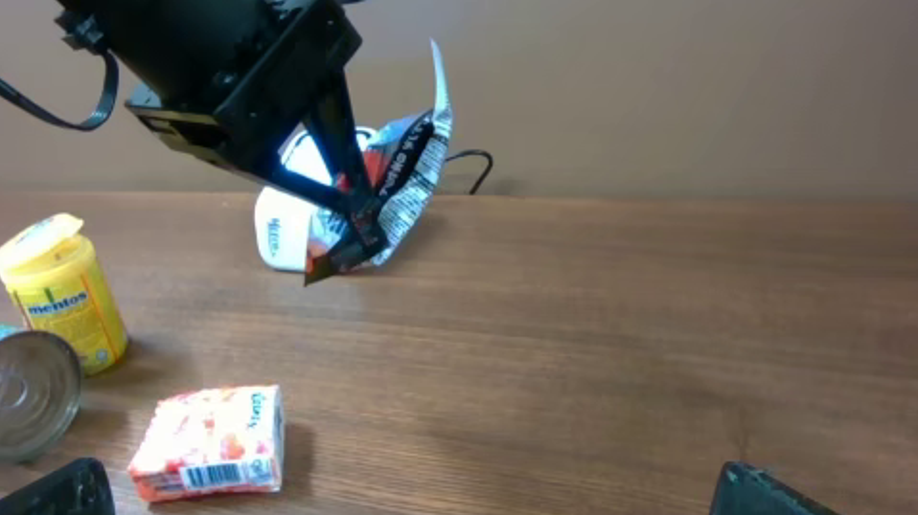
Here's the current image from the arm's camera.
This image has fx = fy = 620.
[request] In order to align with the yellow-capped bottle, should the arm translate left or right?
[reply] left
[request] In order to align with the tin can seen at (2, 378), should the arm translate left or right?
[reply] left
[request] In order to align with the snack packet seen at (211, 452), should the arm translate left or right?
[reply] left
[request] If the hand keeps moving straight where it points, how far until the fingertips are level with the snack packet seen at (211, 452)? [cm]
[reply] 16.9 centimetres
[request] From this vantage point, how far off is the tin can seen at (2, 378)? [cm]
[reply] 33.7 centimetres
[request] Tell me whether the jaws would still fall short of the yellow-capped bottle once pushed 70 centimetres along their axis. True or false?
[reply] false
